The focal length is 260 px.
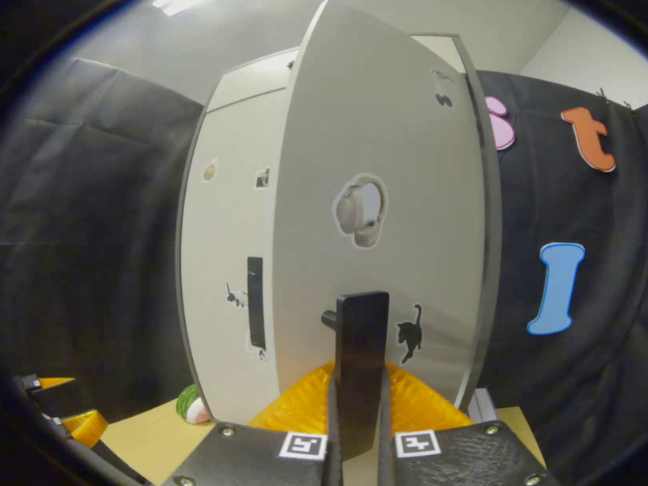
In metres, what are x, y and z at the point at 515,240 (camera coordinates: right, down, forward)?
(0.490, -0.017, 0.520)

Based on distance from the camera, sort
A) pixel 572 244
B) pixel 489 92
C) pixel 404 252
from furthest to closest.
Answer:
pixel 489 92
pixel 572 244
pixel 404 252

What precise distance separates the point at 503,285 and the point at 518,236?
0.155m

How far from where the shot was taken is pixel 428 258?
0.159m

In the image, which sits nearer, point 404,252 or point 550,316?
point 404,252

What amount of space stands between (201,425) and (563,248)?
102.6 cm

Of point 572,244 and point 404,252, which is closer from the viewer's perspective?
point 404,252

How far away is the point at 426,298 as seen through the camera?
0.156 m

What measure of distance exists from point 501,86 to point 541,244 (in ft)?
1.949

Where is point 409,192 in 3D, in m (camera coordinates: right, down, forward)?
(0.055, -0.038, 0.157)

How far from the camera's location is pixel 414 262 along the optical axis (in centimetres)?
15.5

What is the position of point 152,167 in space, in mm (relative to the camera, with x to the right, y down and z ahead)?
(-580, -292, 675)

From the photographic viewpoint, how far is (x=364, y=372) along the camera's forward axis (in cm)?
11.3

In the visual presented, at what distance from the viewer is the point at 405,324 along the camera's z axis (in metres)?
0.150

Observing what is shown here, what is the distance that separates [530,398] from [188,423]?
3.285ft

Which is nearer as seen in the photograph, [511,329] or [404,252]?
[404,252]

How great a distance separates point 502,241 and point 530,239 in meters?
0.085

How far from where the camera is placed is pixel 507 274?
531mm

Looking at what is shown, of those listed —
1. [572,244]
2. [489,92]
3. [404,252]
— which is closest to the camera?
[404,252]

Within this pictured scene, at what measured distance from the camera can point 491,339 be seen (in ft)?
1.793

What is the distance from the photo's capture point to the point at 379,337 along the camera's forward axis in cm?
11.8

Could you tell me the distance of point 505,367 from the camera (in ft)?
1.703

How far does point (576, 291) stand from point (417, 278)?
26.91 inches
